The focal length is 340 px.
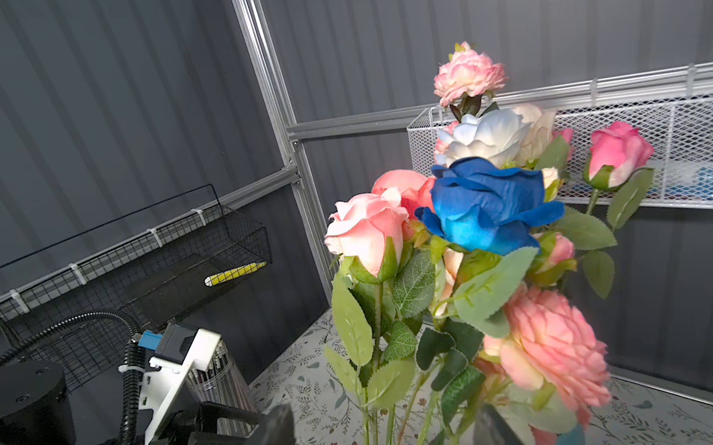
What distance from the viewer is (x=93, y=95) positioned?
0.629m

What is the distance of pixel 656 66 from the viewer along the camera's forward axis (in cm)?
39.5

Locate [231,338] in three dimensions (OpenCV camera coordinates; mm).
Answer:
(-292, 259, 826)

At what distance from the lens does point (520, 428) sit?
0.177 meters

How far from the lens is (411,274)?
258mm

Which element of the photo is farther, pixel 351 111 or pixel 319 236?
pixel 319 236

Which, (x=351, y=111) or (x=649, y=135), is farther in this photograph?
(x=351, y=111)

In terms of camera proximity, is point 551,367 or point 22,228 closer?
point 551,367

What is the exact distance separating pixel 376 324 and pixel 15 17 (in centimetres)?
70.0

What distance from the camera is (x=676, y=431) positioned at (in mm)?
450

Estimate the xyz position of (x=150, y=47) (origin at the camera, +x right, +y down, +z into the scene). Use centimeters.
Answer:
(-38.5, -30.9, 68.8)

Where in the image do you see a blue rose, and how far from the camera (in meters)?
(488, 209), 0.164 meters

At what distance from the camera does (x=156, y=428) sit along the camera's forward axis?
0.281m

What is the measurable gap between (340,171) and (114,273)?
488 millimetres

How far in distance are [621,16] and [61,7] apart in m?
0.831

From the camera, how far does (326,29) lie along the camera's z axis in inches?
28.18

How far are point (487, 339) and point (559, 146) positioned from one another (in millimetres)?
216

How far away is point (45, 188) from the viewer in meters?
0.589
